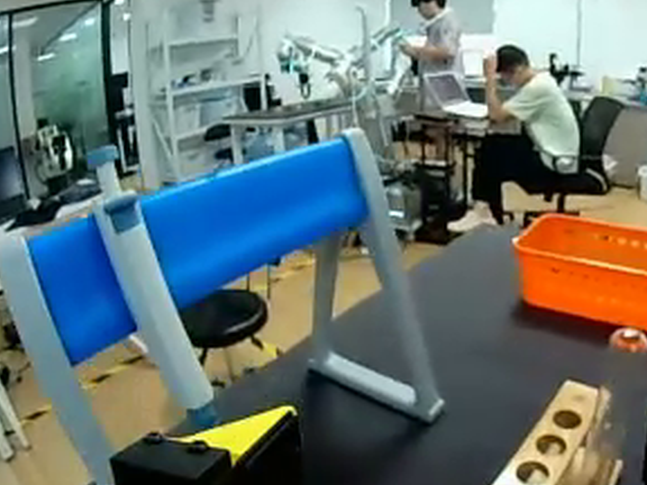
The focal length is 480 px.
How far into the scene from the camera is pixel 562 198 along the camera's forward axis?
239.9 centimetres

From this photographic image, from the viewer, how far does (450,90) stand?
2.736 metres

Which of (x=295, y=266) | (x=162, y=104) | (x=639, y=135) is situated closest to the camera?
(x=295, y=266)

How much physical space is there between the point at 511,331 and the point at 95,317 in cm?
48.2

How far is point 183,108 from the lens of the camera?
4.388 metres

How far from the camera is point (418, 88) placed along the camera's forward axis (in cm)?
300.3

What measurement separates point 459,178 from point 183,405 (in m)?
3.185

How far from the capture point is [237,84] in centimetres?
478.0

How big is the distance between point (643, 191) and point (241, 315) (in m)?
3.160

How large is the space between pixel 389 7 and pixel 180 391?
6.696 metres

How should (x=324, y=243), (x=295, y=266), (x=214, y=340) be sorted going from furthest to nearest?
(x=295, y=266)
(x=214, y=340)
(x=324, y=243)

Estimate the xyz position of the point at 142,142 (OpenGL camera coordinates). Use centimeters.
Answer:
(-193.2, 99.1, -464.6)

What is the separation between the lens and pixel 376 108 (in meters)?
2.985

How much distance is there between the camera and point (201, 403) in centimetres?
24.9

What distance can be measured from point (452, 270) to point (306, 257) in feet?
6.842

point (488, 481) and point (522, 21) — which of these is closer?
point (488, 481)

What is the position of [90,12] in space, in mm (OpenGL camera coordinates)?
(-3015, 2624, -4790)

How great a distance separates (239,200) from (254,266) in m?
0.044

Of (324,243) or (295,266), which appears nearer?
(324,243)

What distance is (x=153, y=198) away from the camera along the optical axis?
0.901 feet

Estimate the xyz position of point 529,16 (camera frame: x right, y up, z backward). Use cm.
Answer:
(223.3, 267.9, -473.4)

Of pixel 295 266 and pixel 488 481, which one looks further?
pixel 295 266

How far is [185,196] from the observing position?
0.946 feet
